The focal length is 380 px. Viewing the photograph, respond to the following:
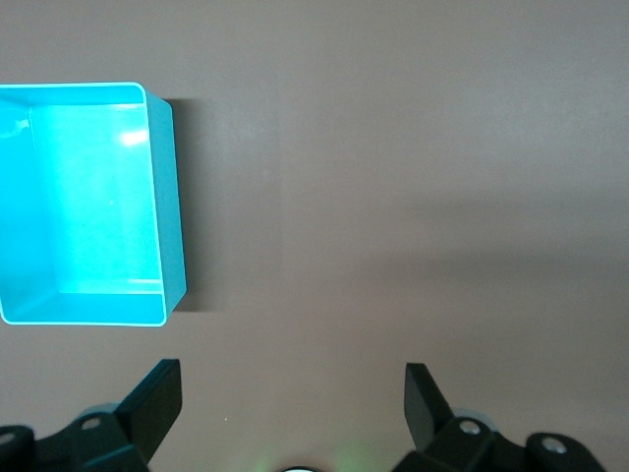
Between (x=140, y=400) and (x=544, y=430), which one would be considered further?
(x=544, y=430)

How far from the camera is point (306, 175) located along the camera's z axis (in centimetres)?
57.7

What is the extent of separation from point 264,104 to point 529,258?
0.467m

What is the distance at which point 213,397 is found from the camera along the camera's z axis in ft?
2.180

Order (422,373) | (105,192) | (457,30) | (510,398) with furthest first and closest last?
(510,398), (105,192), (457,30), (422,373)

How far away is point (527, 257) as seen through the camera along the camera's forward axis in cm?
58.9

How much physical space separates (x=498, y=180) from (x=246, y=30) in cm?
42.7

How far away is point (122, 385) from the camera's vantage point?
66.6 cm

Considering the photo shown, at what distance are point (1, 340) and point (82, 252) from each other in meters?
0.228

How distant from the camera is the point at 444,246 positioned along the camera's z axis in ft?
1.939

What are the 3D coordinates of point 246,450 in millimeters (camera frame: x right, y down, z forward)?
(-129, 381, 685)

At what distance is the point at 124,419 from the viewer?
113 mm

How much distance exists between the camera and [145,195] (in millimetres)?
594

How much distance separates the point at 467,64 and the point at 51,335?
796 mm

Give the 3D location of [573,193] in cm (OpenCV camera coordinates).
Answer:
(38.4, -7.0, 56.6)

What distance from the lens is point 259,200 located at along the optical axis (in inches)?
23.12

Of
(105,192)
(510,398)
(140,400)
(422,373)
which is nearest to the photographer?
(140,400)

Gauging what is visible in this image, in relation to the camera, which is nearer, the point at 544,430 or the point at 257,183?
the point at 257,183

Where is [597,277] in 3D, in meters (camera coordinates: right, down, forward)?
(0.438, 0.059, 0.592)

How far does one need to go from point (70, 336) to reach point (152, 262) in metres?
0.208

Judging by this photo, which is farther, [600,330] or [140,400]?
[600,330]

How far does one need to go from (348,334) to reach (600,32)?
56.6 cm

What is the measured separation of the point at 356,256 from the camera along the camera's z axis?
60.0 cm
